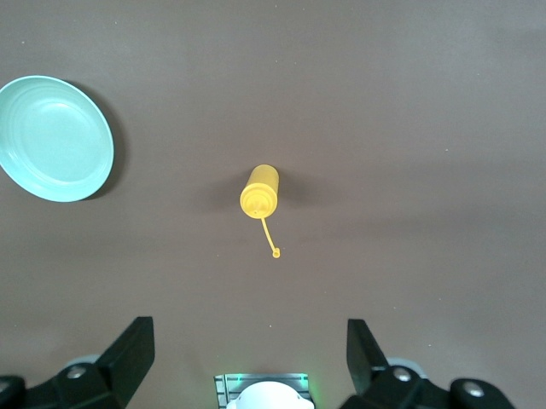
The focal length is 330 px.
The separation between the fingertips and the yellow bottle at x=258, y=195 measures 10.2 in.
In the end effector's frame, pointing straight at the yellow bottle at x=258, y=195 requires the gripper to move up.
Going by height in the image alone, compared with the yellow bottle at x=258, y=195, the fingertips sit lower.
